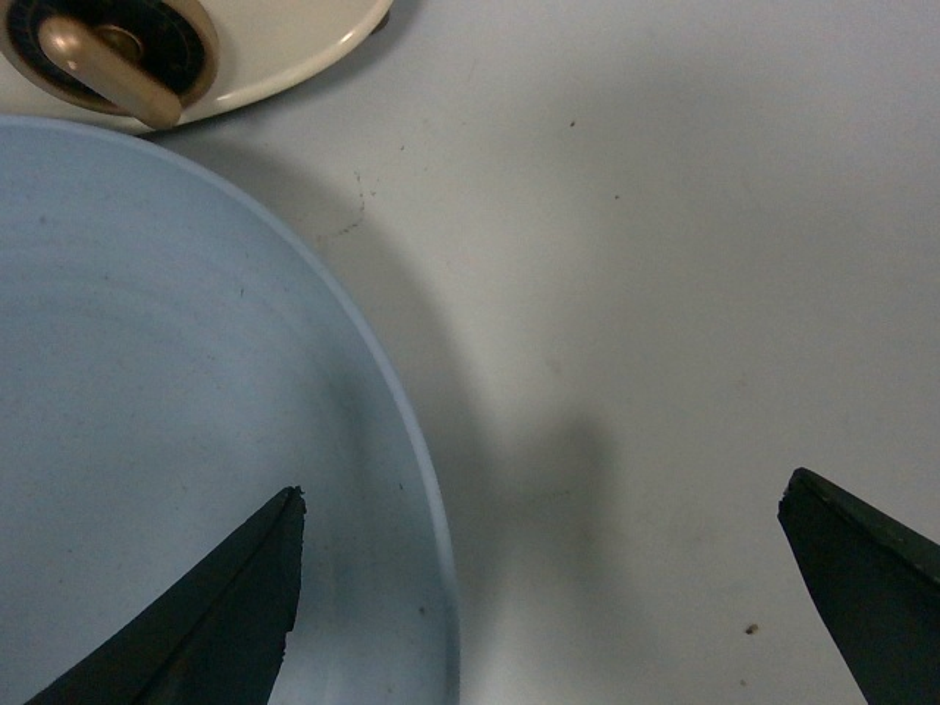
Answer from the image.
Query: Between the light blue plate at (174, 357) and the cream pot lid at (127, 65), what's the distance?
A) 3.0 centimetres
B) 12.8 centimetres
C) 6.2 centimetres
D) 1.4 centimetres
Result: C)
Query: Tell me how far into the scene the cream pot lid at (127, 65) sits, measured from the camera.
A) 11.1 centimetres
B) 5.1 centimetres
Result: A)
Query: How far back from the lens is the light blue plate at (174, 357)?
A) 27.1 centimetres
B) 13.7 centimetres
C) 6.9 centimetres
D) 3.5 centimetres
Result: B)
